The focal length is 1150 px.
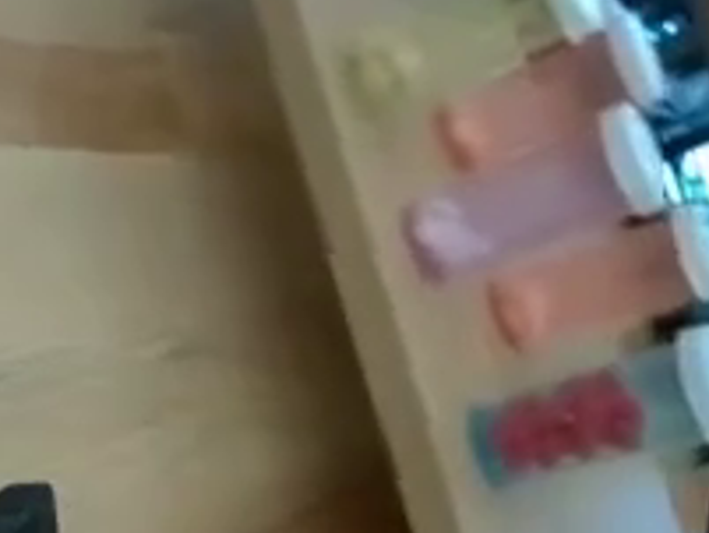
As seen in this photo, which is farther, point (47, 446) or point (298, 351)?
point (298, 351)

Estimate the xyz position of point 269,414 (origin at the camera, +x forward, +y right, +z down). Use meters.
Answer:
(0.292, -0.022, 0.038)

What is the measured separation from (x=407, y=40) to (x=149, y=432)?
0.12 metres

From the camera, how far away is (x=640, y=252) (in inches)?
12.41

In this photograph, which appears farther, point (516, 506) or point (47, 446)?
point (516, 506)

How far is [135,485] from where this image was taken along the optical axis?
0.24 m

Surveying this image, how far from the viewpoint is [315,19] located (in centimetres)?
29.0

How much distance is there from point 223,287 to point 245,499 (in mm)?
56

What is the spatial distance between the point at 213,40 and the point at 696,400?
16.7cm

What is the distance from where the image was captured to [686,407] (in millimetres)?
264

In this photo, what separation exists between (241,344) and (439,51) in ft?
0.29

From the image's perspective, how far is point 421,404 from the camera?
272 millimetres

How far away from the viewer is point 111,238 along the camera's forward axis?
0.26 meters

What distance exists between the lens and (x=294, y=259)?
33.1 cm

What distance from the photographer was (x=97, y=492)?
22.7 centimetres

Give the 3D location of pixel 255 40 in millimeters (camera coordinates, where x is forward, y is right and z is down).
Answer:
(357, -31, -69)

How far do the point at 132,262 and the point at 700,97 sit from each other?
1.85 metres

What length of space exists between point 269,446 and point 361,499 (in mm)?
45

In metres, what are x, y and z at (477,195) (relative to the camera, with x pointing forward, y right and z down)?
(0.297, 0.031, -0.018)

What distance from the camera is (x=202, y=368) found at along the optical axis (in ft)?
0.90
